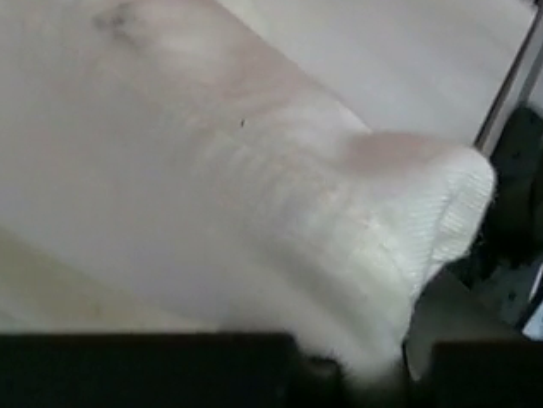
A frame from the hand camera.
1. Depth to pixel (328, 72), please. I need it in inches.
19 inches.
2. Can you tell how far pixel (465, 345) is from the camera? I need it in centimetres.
3 centimetres.
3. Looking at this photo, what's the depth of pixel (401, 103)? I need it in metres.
0.49 metres.
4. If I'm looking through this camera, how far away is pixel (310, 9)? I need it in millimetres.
485 millimetres.
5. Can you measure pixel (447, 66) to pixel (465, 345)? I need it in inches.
20 inches.
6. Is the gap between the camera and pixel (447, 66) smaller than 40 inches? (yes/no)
Yes.
